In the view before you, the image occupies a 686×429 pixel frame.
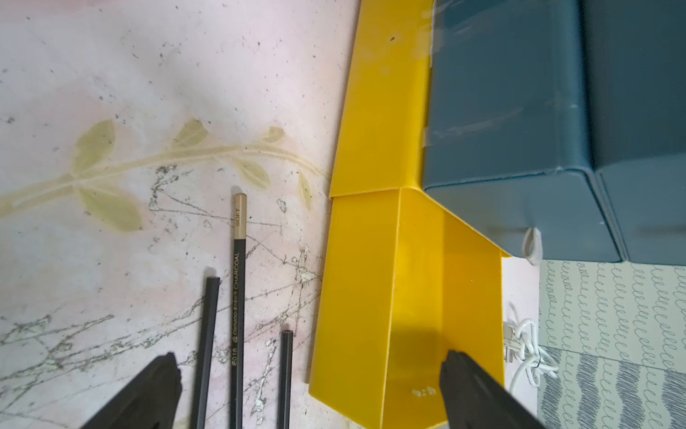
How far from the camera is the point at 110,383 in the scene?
12.9cm

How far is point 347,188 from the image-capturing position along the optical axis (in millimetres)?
220

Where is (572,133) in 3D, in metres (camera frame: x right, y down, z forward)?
(0.092, -0.031, 0.135)

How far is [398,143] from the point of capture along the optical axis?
19.6 centimetres

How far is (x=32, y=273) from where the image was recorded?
0.111m

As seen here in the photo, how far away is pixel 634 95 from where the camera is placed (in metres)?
0.126

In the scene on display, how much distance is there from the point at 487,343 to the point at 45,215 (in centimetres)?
34.3

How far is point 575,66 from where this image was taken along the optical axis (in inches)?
5.64

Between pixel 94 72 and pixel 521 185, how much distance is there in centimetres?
20.6

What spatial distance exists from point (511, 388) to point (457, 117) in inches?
18.40

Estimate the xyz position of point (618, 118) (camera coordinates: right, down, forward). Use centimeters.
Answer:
(10.4, -3.5, 12.8)

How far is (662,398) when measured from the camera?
60.9 cm

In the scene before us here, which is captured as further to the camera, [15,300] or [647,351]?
[647,351]

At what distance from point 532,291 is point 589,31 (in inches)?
24.83

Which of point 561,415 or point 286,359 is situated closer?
point 286,359

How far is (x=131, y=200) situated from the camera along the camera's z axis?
13.8 cm

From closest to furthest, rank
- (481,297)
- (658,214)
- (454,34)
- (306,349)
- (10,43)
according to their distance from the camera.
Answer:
1. (10,43)
2. (658,214)
3. (454,34)
4. (306,349)
5. (481,297)

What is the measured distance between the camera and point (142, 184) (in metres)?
0.141

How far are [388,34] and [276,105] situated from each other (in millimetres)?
102

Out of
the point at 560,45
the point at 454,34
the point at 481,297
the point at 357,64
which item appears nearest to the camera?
the point at 560,45

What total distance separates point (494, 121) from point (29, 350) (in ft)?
0.725

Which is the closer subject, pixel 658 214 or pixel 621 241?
pixel 658 214

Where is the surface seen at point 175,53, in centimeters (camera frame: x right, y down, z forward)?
(-9.2, -8.2, 15.5)
